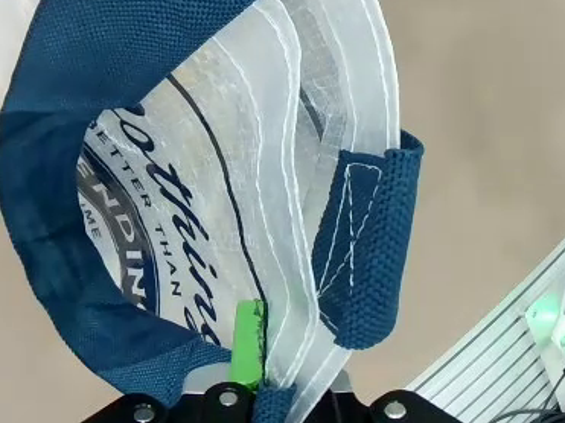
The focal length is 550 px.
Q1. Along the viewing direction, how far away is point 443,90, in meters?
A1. 0.423 m.

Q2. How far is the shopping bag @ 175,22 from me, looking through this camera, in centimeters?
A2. 11.2 cm.

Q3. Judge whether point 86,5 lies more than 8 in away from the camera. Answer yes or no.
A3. No.

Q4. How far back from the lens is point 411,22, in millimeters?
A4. 403 mm.

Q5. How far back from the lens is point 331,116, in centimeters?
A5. 10.9 cm.

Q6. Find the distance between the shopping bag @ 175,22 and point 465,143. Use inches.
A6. 14.6 in.

